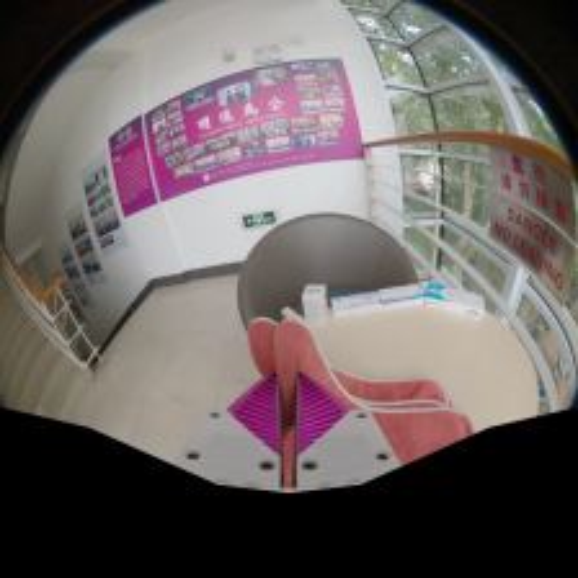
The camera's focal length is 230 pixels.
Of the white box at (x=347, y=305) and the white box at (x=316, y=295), the white box at (x=316, y=295) is taller.
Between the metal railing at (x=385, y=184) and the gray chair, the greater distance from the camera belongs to the metal railing.
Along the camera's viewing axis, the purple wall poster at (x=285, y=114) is 64.2 inches out.
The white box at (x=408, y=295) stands 0.7 inches high.
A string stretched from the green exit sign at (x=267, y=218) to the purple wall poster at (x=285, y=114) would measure 43.0 inches.
